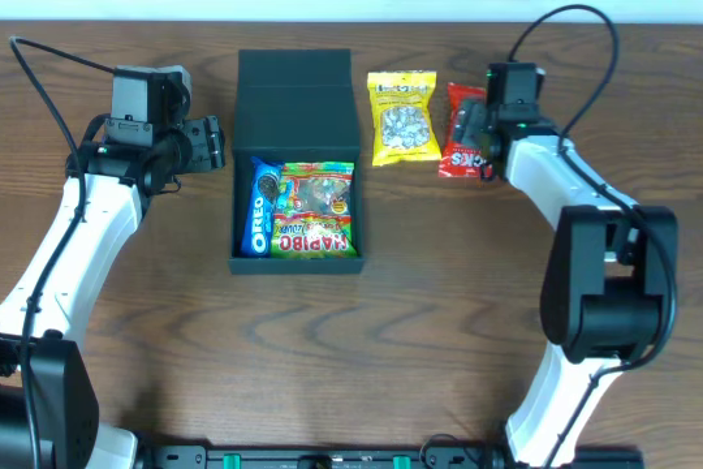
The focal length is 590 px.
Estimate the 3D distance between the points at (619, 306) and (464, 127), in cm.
45.0
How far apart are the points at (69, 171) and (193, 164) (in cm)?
20.7
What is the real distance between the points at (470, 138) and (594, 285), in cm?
41.9
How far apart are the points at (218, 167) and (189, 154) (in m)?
0.044
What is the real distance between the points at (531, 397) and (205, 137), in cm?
47.8
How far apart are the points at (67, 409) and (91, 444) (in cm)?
7.9
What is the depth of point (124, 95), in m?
0.604
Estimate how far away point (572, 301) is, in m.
0.505
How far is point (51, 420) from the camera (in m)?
0.429
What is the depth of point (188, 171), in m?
0.747
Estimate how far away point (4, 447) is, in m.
0.443
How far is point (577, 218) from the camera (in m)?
0.504
